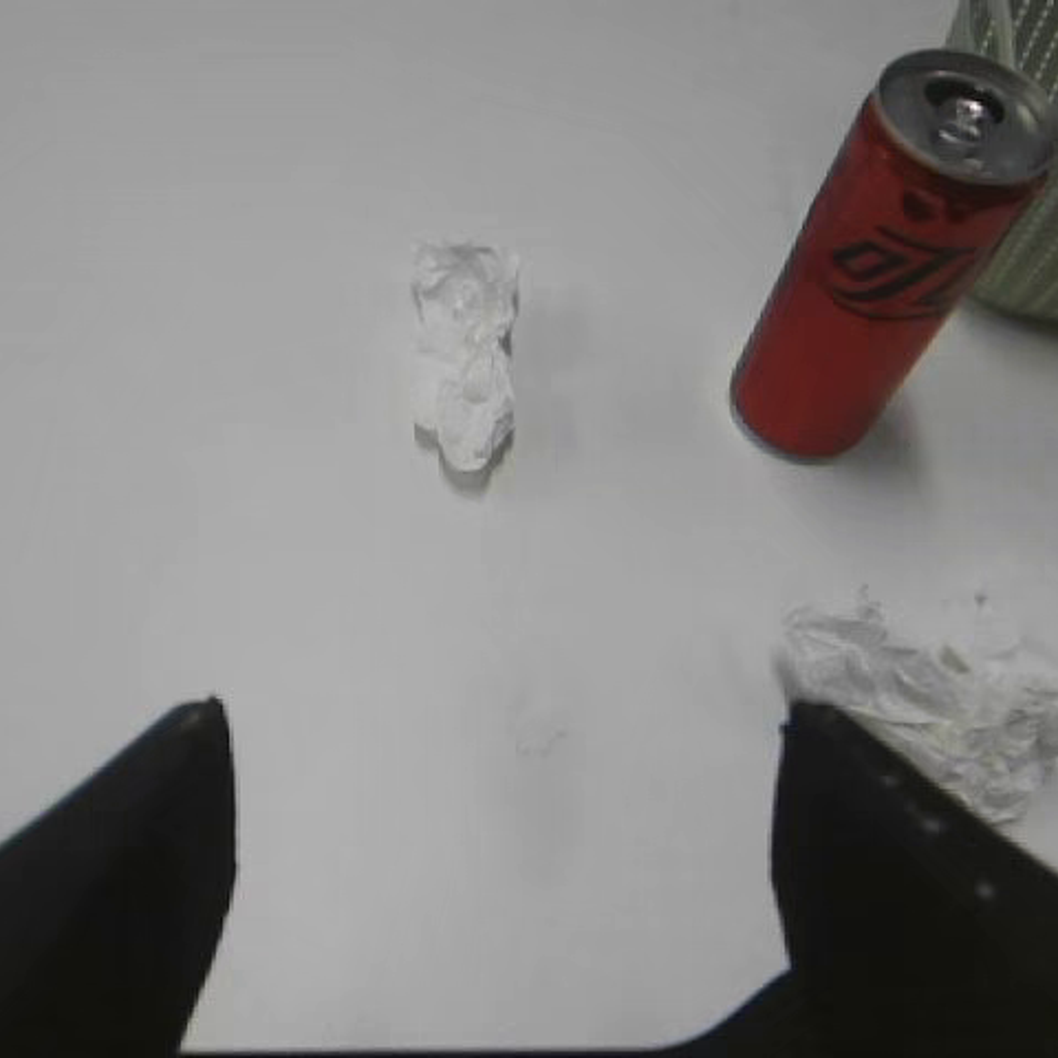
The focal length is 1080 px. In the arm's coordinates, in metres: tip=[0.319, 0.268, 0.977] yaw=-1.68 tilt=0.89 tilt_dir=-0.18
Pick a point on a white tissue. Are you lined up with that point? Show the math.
White tissue: at (463, 281)
Spot straight below the gripper: (417, 986)
Offset right in the picture ~ 0.006 m
Offset up in the picture ~ 0.247 m
Picture right, in the arm's axes = (cos(yaw), sin(yaw)) = (cos(-1.68), sin(-1.68)) = (-0.109, -0.994)
Picture up, in the arm's axes = (-sin(yaw), cos(yaw)) = (0.994, -0.109)
Move = offset right * picture right + offset up * picture up = 0.006 * (-0.109, -0.994) + 0.247 * (0.994, -0.109) = (0.245, -0.033) m
New position = tip + move = (0.319, 0.268) + (0.245, -0.033) = (0.564, 0.235) m
Length of the move = sqrt(0.245**2 + (-0.033)**2) = 0.247 m
Lined up (within 0.02 m)? 0.247 >= 0.02, so no
